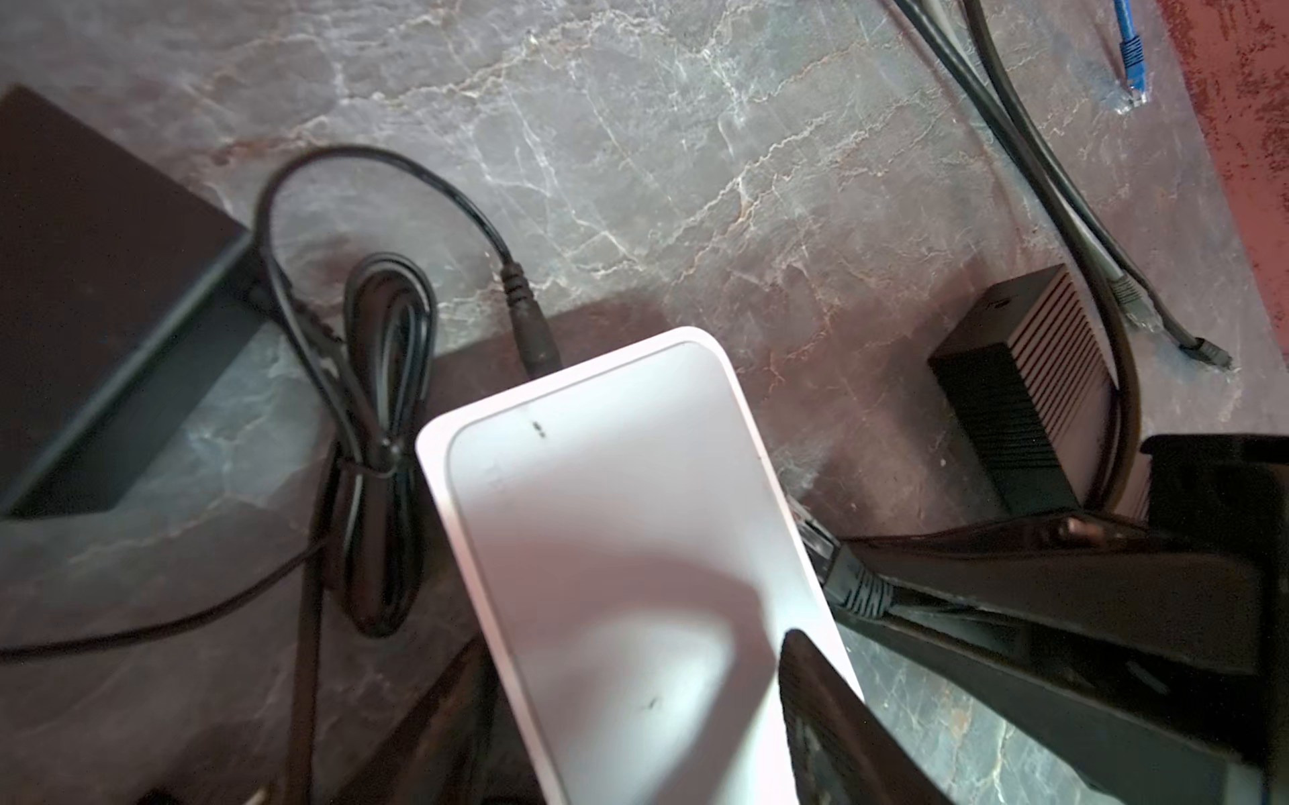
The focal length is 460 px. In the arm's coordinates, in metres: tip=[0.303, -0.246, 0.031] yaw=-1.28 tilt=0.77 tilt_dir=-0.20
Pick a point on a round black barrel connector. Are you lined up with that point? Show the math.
Round black barrel connector: pixel (534, 341)
Where the gripper would land if lowered straight down: (636, 661)
Error right in the picture ~ -0.019 m
Error up in the picture ~ 0.067 m
Picture right, in the arm's axes = (cos(yaw), sin(yaw)) = (cos(-1.28), sin(-1.28)) = (0.287, -0.958)
Picture up, in the arm's axes = (-sin(yaw), cos(yaw)) = (0.958, 0.287)
Move = error right * picture right + error up * picture up = -0.019 * (0.287, -0.958) + 0.067 * (0.958, 0.287) = (0.059, 0.037) m
New position = tip + move = (0.303, -0.246) + (0.059, 0.037) = (0.362, -0.209) m
Distance to move = sqrt(0.059**2 + 0.037**2) = 0.070 m
Lined up (within 0.02 m)? 0.070 >= 0.02, so no
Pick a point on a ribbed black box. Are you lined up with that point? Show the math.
Ribbed black box: pixel (1026, 398)
Where the gripper would land if lowered straight down: (636, 661)
Error right in the picture ~ 0.154 m
Error up in the picture ~ 0.064 m
Picture right, in the arm's axes = (cos(yaw), sin(yaw)) = (cos(-1.28), sin(-1.28)) = (0.287, -0.958)
Picture up, in the arm's axes = (-sin(yaw), cos(yaw)) = (0.958, 0.287)
Move = error right * picture right + error up * picture up = 0.154 * (0.287, -0.958) + 0.064 * (0.958, 0.287) = (0.106, -0.129) m
New position = tip + move = (0.303, -0.246) + (0.106, -0.129) = (0.409, -0.375) m
Distance to move = sqrt(0.106**2 + (-0.129)**2) = 0.167 m
Lined up (within 0.02 m)? 0.167 >= 0.02, so no
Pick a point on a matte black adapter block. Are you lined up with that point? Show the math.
Matte black adapter block: pixel (105, 299)
Where the gripper would land if lowered straight down: (636, 661)
Error right in the picture ~ -0.086 m
Error up in the picture ~ 0.058 m
Picture right, in the arm's axes = (cos(yaw), sin(yaw)) = (cos(-1.28), sin(-1.28)) = (0.287, -0.958)
Picture up, in the arm's axes = (-sin(yaw), cos(yaw)) = (0.958, 0.287)
Move = error right * picture right + error up * picture up = -0.086 * (0.287, -0.958) + 0.058 * (0.958, 0.287) = (0.031, 0.099) m
New position = tip + move = (0.303, -0.246) + (0.031, 0.099) = (0.334, -0.147) m
Distance to move = sqrt(0.031**2 + 0.099**2) = 0.104 m
Lined up (within 0.02 m)? 0.104 >= 0.02, so no
